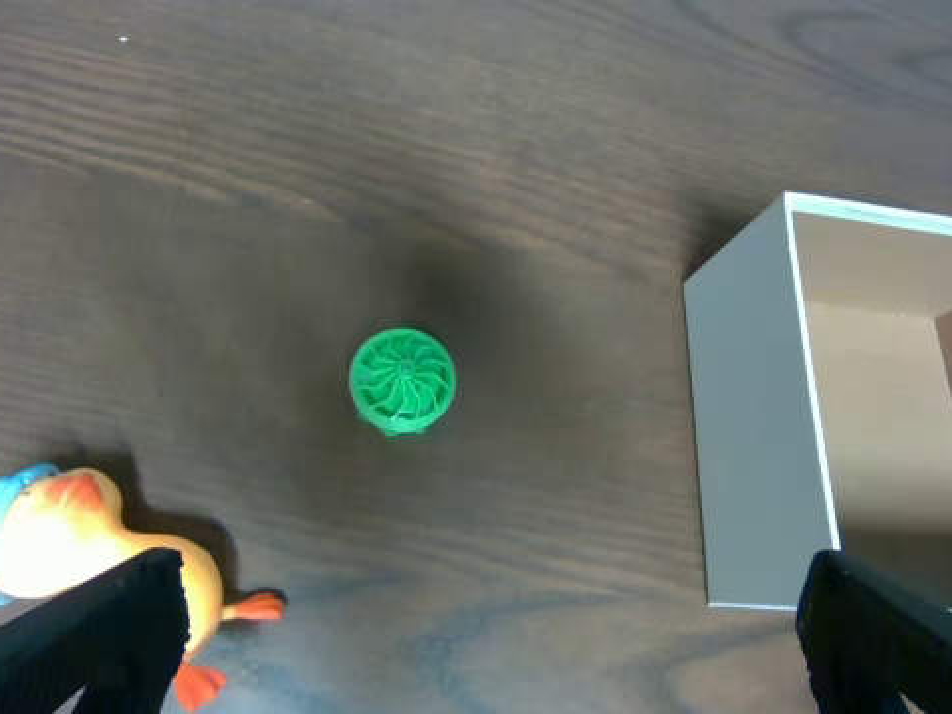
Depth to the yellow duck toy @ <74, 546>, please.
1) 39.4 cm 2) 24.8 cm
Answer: 2) 24.8 cm
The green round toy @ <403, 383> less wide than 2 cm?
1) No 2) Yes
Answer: 1) No
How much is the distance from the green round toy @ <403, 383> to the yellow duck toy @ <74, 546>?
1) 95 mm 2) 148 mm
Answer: 2) 148 mm
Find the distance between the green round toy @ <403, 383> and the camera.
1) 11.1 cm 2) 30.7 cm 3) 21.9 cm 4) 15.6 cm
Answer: 2) 30.7 cm
